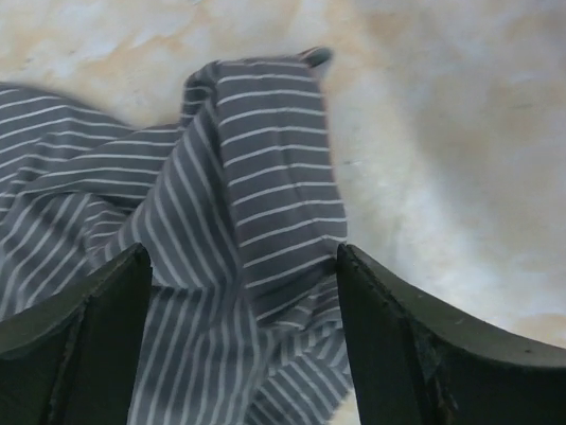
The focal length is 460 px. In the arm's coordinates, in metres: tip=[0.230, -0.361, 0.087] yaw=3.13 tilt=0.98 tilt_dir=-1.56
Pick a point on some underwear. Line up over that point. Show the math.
Underwear: at (252, 188)
Going straight down, the gripper lands at: (242, 257)
Offset right in the image: about 0.004 m
Offset up in the image: about 0.022 m
Image right, in the arm's axes = (cos(yaw), sin(yaw)) = (cos(3.13), sin(3.13)) = (-1.000, 0.012)
Image up, in the arm's axes = (-sin(yaw), cos(yaw)) = (-0.012, -1.000)
Move = offset right * image right + offset up * image up = 0.004 * (-1.000, 0.012) + 0.022 * (-0.012, -1.000) = (-0.004, -0.022) m
Goal = tip + move = (0.230, -0.361) + (-0.004, -0.022) = (0.226, -0.383) m
Distance to move = sqrt((-0.004)^2 + (-0.022)^2) = 0.022 m
Already lined up (within 0.02 m)? 0.022 >= 0.02, so no
